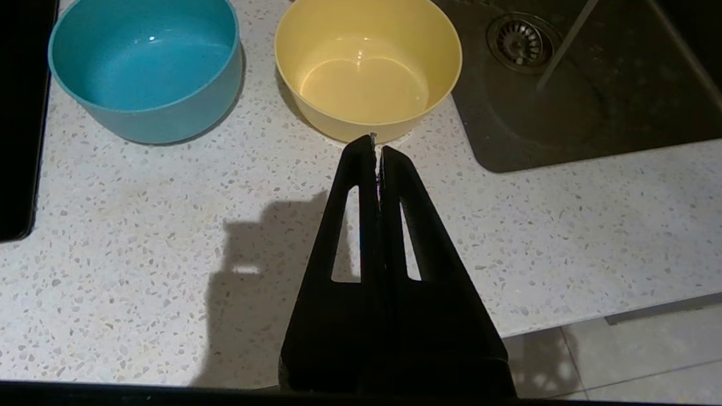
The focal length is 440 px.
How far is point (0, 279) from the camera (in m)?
0.26
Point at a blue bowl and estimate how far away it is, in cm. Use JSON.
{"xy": [146, 52], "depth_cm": 32.9}
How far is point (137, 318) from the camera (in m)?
0.26
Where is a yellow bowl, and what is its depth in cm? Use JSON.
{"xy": [367, 59], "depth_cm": 34.0}
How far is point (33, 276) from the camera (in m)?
0.26
